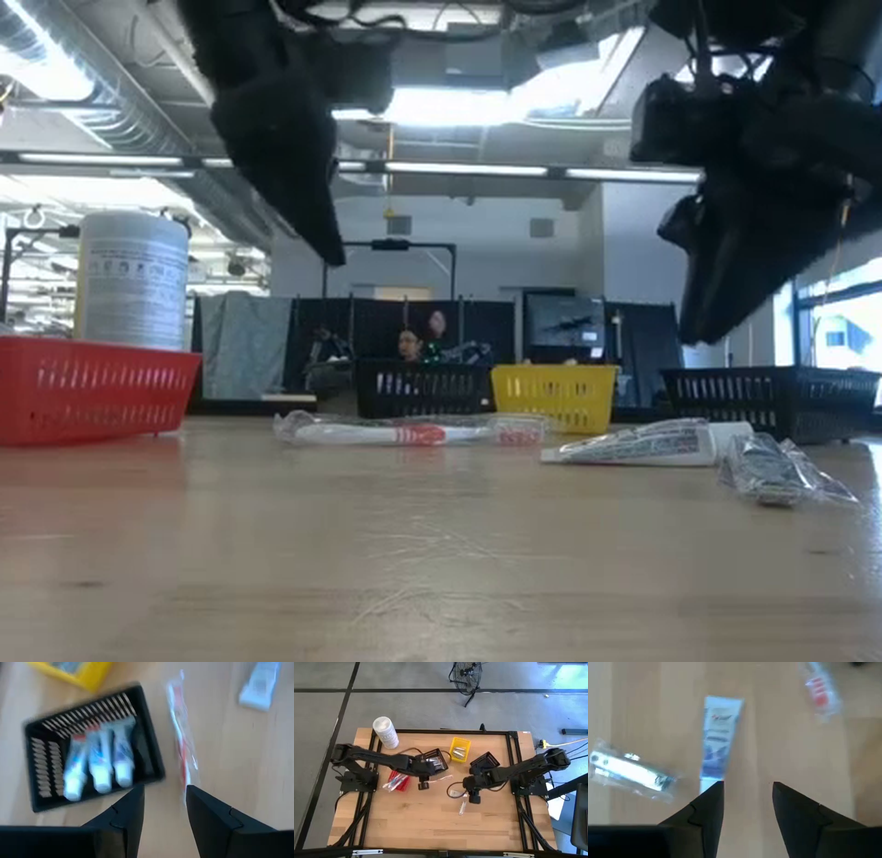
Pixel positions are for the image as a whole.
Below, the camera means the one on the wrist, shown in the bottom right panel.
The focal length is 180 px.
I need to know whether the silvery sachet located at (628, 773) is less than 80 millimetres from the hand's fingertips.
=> no
